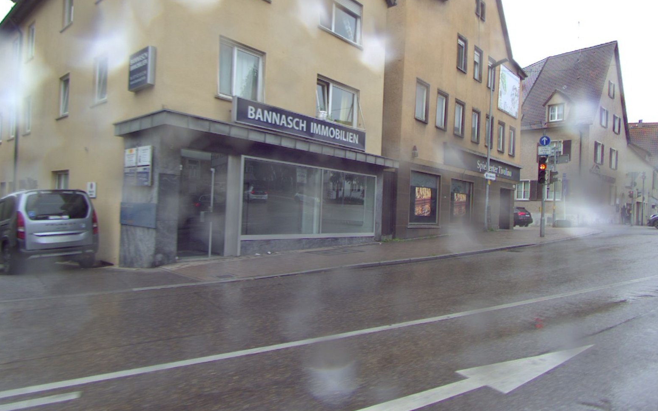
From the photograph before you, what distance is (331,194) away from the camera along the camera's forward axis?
15998 millimetres

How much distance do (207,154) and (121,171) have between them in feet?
6.73

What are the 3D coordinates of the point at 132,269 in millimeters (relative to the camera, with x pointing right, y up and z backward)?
(-3886, -1216, -8061)

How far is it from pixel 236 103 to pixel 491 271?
670cm

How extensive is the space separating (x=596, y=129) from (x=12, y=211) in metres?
41.7

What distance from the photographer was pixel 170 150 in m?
8.81

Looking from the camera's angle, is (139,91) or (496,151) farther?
(496,151)

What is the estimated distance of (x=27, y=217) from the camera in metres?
8.62

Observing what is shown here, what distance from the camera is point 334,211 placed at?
15.9 m

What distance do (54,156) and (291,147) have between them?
7.93m

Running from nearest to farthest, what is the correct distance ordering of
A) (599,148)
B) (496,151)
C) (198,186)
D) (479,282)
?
(479,282), (198,186), (496,151), (599,148)

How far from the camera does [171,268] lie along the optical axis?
26.7 ft

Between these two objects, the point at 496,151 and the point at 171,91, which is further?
the point at 496,151

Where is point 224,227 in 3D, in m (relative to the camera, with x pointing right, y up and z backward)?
(-2.63, -0.52, -10.37)

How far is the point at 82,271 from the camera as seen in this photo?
9.30 metres

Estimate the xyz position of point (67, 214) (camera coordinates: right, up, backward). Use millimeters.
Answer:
(-5962, -185, -9203)

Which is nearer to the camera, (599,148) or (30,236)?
(30,236)

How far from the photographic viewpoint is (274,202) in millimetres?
13816

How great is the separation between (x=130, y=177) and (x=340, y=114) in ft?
24.2

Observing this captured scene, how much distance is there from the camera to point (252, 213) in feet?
47.7

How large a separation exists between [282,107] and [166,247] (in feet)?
14.9

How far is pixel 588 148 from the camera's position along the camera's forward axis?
35.9 meters

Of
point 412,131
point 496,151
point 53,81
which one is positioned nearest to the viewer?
point 53,81
